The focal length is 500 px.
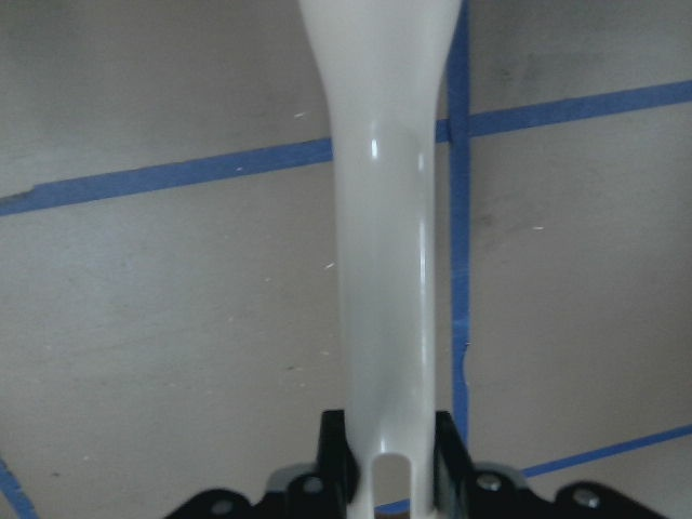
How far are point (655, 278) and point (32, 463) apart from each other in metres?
0.347

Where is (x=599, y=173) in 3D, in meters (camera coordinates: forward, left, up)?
(0.243, -0.122, 0.043)

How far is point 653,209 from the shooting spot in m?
0.259

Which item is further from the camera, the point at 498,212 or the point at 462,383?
the point at 462,383

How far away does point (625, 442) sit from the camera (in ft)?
1.128

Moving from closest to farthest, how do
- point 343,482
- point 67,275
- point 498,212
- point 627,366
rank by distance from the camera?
point 343,482 → point 67,275 → point 498,212 → point 627,366

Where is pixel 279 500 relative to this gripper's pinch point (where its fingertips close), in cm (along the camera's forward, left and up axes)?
(-5.1, 2.7, 0.6)

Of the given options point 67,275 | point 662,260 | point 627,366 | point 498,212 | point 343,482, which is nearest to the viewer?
point 343,482

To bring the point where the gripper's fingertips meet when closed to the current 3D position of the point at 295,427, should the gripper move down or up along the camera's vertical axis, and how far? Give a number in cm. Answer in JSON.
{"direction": "down", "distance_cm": 3.4}

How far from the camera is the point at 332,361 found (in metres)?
0.262

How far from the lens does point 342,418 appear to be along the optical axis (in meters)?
0.154

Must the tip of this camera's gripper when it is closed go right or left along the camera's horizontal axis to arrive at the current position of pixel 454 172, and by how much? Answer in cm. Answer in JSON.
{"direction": "right", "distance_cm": 3.6}

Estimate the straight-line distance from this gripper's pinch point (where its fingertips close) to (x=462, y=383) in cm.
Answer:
13.9

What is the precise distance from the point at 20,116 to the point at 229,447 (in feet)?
0.619

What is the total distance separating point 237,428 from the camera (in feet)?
0.886

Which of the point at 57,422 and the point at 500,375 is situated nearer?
the point at 57,422

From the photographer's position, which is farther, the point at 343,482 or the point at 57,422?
the point at 57,422

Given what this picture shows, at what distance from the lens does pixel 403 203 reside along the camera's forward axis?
119 mm

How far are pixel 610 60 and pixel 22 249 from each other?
0.262m

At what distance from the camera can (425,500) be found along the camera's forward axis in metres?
0.138

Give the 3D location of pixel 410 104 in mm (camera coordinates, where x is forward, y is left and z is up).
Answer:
(115, -14, 36)

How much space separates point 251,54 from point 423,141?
0.102 metres

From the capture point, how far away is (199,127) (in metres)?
0.197

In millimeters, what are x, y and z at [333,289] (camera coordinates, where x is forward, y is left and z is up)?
(243, 7, -13)

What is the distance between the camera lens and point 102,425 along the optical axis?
25.2cm

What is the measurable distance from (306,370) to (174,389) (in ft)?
0.218

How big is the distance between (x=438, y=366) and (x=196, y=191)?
0.520ft
